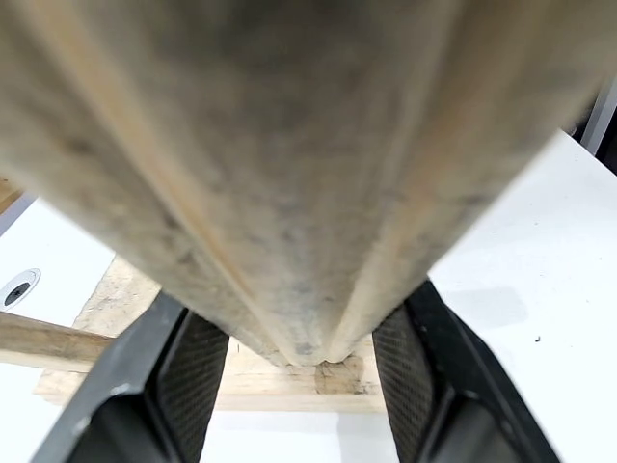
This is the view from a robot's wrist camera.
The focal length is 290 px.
Comparing point (496, 268) with point (354, 217), the nearer to the camera is point (354, 217).
The camera is separated from point (299, 78) by 30 mm.
Ranking point (502, 263) and point (36, 291) by depth, the farther comes out as point (36, 291).
A straight line from point (354, 217) to point (502, 263) would be 175 mm long.
From where the picture was taken, point (514, 155) is about 37 mm away.
